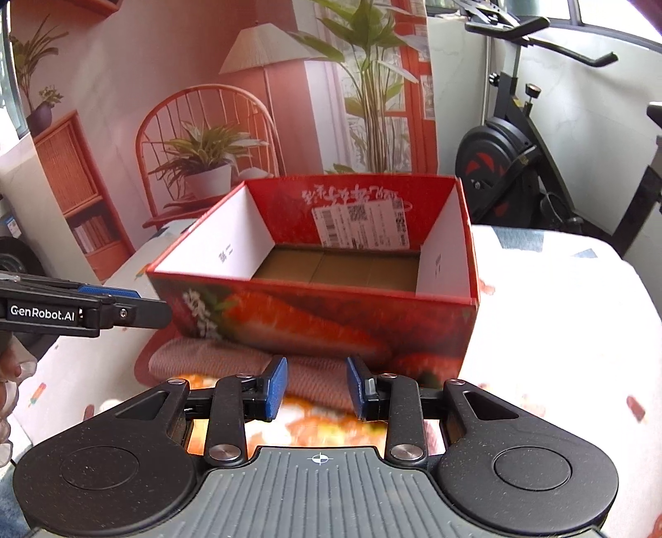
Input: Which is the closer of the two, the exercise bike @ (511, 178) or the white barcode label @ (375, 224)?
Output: The white barcode label
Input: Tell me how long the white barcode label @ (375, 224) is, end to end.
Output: 5.1 inches
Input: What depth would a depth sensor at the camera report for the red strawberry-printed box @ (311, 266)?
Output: 17.9 inches
